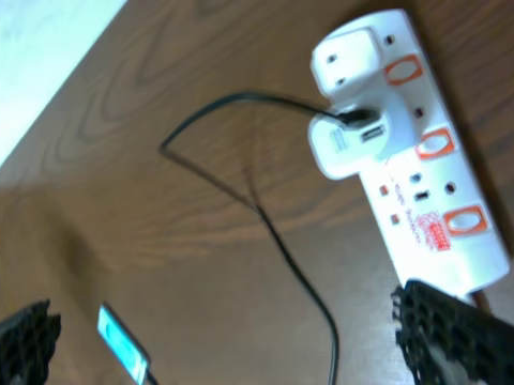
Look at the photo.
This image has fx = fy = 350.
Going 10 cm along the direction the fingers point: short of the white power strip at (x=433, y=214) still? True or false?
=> true
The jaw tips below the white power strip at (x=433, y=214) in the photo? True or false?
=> true
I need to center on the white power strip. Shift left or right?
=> right
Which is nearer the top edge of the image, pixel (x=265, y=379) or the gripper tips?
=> the gripper tips
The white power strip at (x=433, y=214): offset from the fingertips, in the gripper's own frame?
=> right by 14.9 cm / down by 4.1 cm / forward by 13.6 cm
